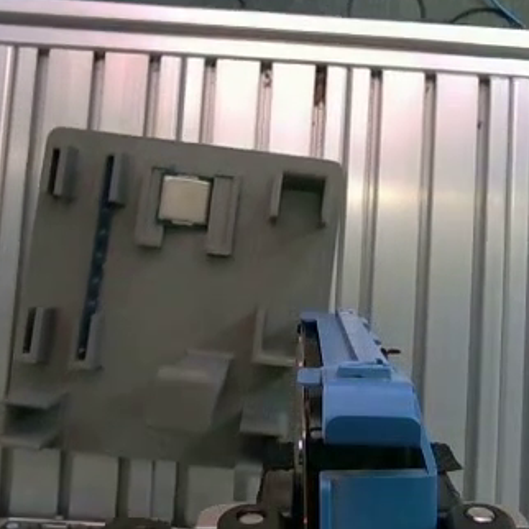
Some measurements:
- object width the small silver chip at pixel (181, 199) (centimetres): 3.3
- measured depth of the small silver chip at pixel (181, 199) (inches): 17.4
